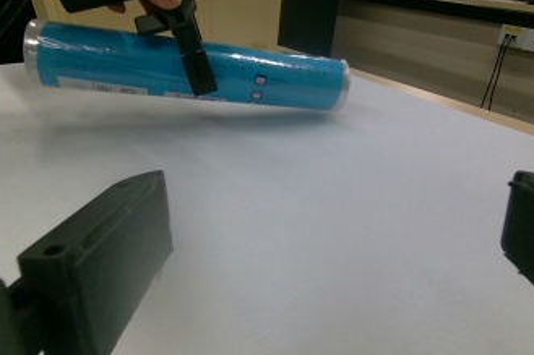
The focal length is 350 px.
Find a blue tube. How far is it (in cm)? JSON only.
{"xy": [94, 59], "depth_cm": 31.0}
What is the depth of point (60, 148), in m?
0.321
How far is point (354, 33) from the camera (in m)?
1.826
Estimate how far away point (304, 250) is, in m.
0.226
